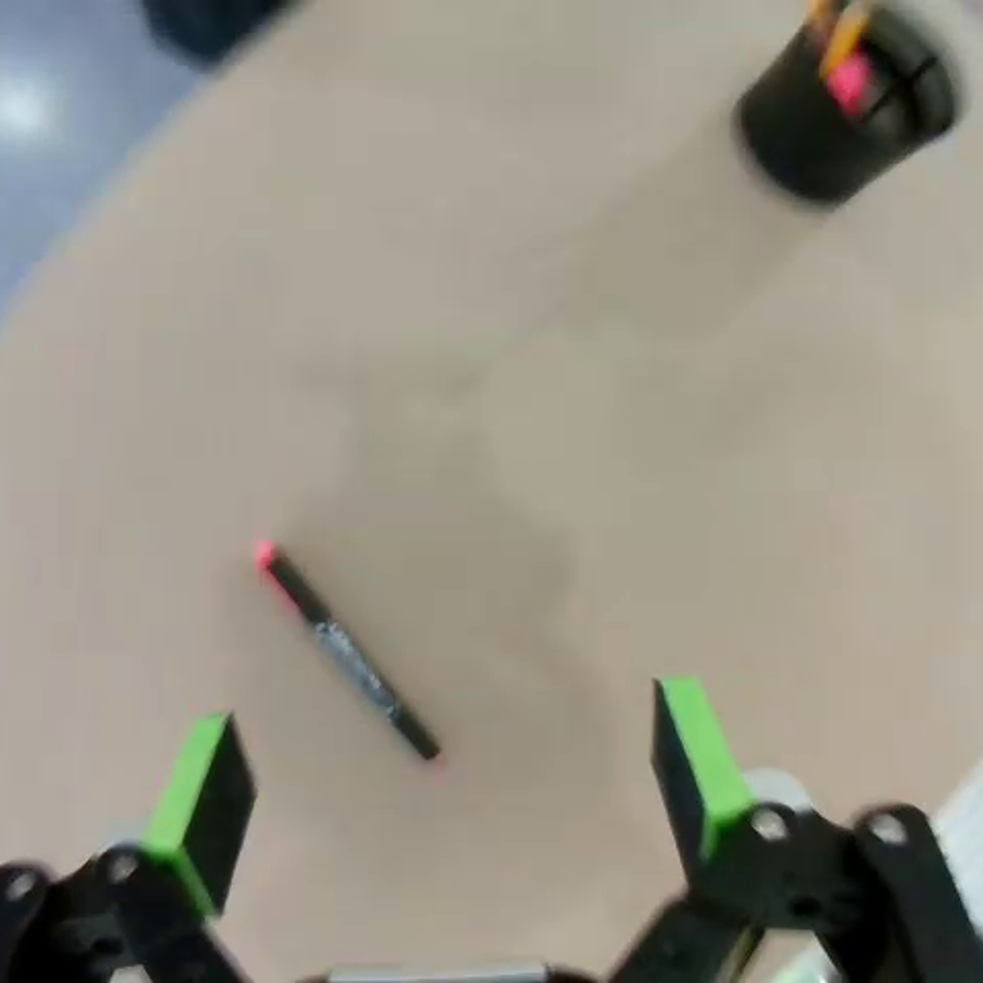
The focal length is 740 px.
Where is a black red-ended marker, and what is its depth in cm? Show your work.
Position in the image: (336, 644)
Endpoints: (258, 544), (433, 760)
Span in the image = sqrt((433 - 258)**2 + (760 - 544)**2) = 278 px
Real span ~ 13.4 cm
Distance = focal length * real span / span in the image = 740 * 13.4 / 278 = 35.7 cm
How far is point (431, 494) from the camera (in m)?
0.348
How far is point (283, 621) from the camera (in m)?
0.352
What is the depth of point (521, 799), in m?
0.358
